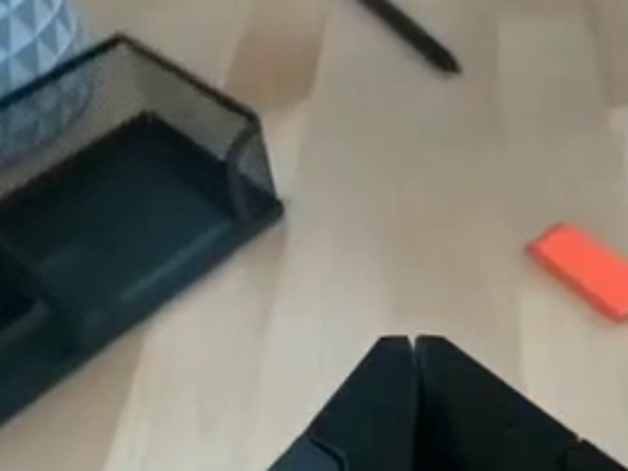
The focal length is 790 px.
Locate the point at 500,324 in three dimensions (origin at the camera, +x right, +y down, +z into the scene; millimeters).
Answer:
(68, 32, 287)

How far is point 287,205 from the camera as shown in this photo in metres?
0.344

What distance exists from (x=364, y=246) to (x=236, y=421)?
0.299ft

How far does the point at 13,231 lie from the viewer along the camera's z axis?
0.347 meters

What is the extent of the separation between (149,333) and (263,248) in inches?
2.30

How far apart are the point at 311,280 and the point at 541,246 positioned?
91 millimetres

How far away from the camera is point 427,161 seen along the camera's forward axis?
1.155 feet

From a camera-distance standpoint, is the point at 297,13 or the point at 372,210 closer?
the point at 372,210

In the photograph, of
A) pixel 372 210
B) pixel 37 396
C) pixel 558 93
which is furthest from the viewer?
pixel 558 93

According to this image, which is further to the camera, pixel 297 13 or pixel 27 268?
pixel 297 13

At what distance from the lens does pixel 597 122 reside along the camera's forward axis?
35.6 cm

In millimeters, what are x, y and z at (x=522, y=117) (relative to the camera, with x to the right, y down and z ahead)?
(97, -55, 365)

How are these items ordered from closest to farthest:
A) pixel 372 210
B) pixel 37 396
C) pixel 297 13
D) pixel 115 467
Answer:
1. pixel 115 467
2. pixel 37 396
3. pixel 372 210
4. pixel 297 13

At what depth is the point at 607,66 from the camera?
38.4 cm

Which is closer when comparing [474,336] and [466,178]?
[474,336]

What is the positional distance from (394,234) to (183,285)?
8.8 centimetres

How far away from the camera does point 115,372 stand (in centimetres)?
29.2

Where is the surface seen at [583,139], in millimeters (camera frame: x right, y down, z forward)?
(120, -43, 350)

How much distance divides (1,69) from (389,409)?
329mm

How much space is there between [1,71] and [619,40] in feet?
0.988

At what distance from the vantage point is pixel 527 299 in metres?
0.293

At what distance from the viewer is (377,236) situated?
0.324m

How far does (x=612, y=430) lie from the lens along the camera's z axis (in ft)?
0.828
